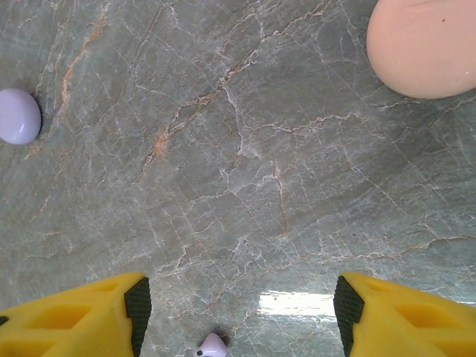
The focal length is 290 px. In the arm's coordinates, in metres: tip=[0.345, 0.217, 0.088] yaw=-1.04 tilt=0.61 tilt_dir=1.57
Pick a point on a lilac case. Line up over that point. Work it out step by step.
Lilac case: pixel (16, 117)
Where the gripper would land: (311, 224)
Gap right in the picture ≈ -0.253 m
Gap up in the picture ≈ 0.061 m
Picture right, in the arm's axes = (cos(yaw), sin(yaw)) = (cos(-1.04), sin(-1.04)) = (0.506, -0.862)
Picture up, in the arm's axes = (-sin(yaw), cos(yaw)) = (0.862, 0.506)
Move = gap right × picture right + gap up × picture up = -0.253 × (0.506, -0.862) + 0.061 × (0.862, 0.506) = (-0.075, 0.249) m
Target = tip + move = (0.345, 0.217) + (-0.075, 0.249) = (0.270, 0.466) m
Distance to move = √((-0.075)² + 0.249²) = 0.260 m
Already lined up (within 0.02 m)? 0.260 ≥ 0.02, so no
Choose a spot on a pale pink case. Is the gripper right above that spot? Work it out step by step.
Pale pink case: pixel (428, 44)
Where the gripper would land: (311, 224)
Gap right in the picture ≈ 0.045 m
Gap up in the picture ≈ 0.079 m
Picture right, in the arm's axes = (cos(yaw), sin(yaw)) = (cos(-1.04), sin(-1.04)) = (0.506, -0.862)
Picture up, in the arm's axes = (-sin(yaw), cos(yaw)) = (0.862, 0.506)
Move = gap right × picture right + gap up × picture up = 0.045 × (0.506, -0.862) + 0.079 × (0.862, 0.506) = (0.091, 0.001) m
Target = tip + move = (0.345, 0.217) + (0.091, 0.001) = (0.436, 0.218) m
Distance to move = √(0.091² + 0.001²) = 0.091 m
Lined up (within 0.02 m)? 0.091 ≥ 0.02, so no
